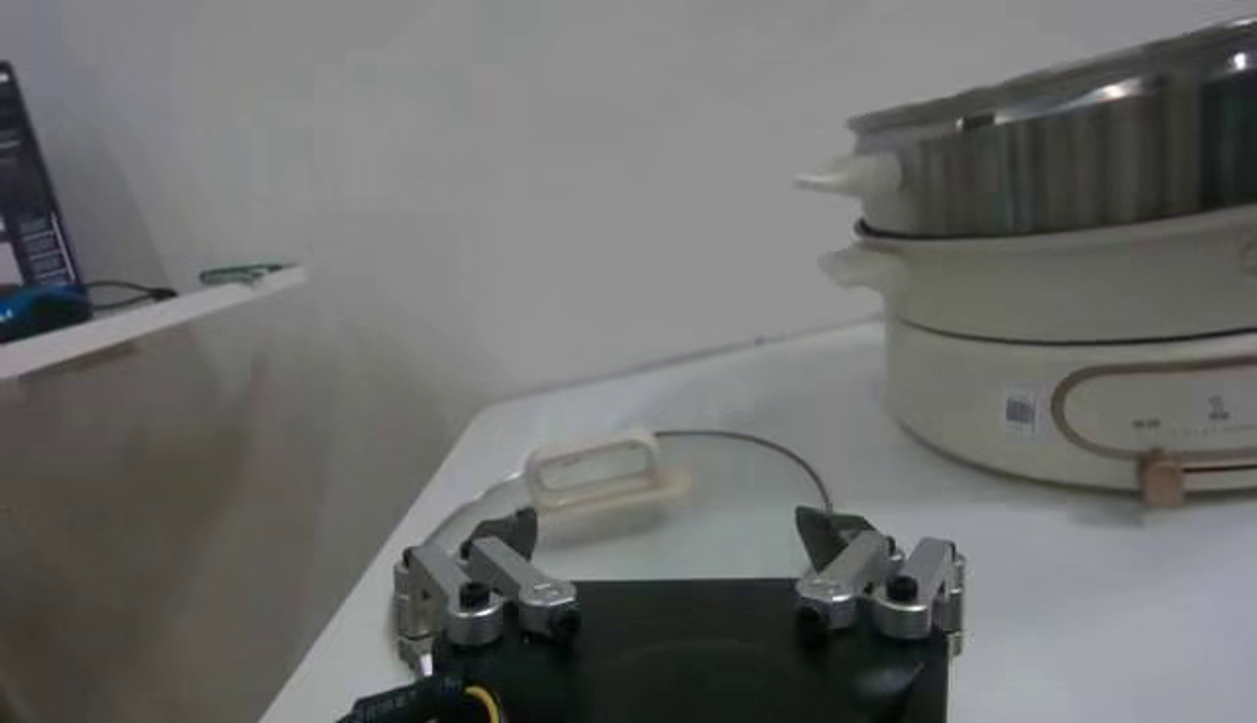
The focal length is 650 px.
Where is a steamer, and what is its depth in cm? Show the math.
Position in the image: (1071, 295)
Edges: (1021, 77), (1119, 490)
Size in pixels = √((1119 − 1021)² + (490 − 77)²) = 424 px
True size ≈ 21.2 cm
Depth = focal length × true size ÷ size in pixels = 650 × 21.2 ÷ 424 = 32.5 cm
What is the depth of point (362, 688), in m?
0.32
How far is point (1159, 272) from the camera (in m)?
0.29
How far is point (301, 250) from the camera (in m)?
0.75
